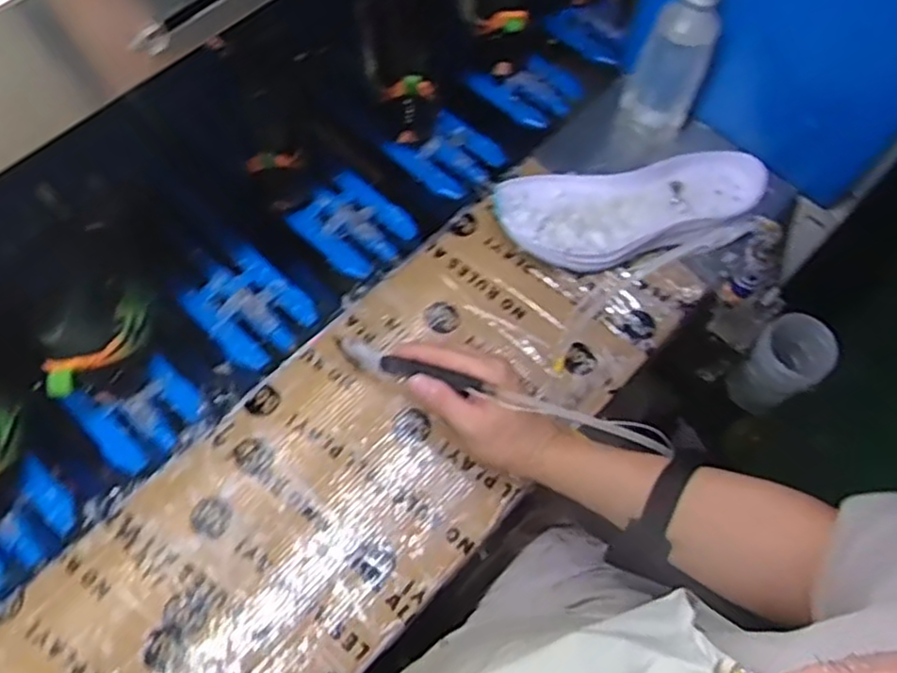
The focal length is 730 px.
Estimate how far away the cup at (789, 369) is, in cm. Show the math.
Opposite edges: (740, 408), (825, 323)
True span ≈ 13.2 cm
Span in pixels = √((825 − 740)² + (408 − 323)²) = 120 px
Distance = focal length × true span ÷ span in pixels = 730 × 13.2 ÷ 120 = 80.3 cm
